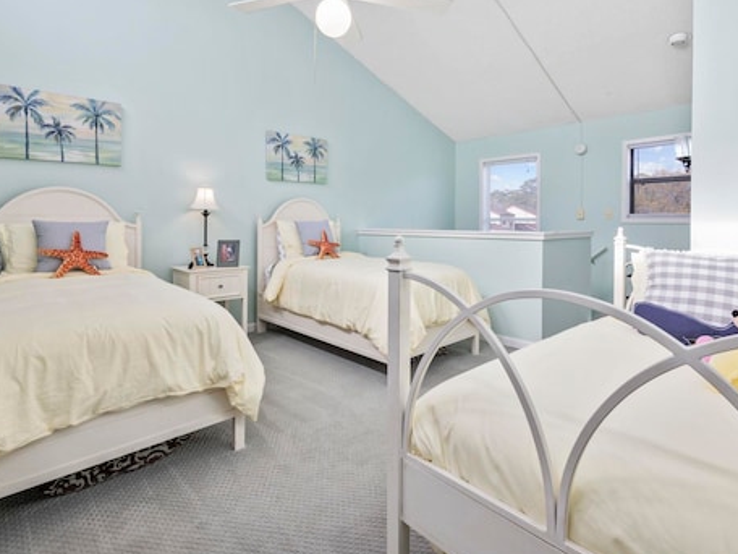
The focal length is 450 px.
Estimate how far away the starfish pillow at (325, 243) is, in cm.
405.5
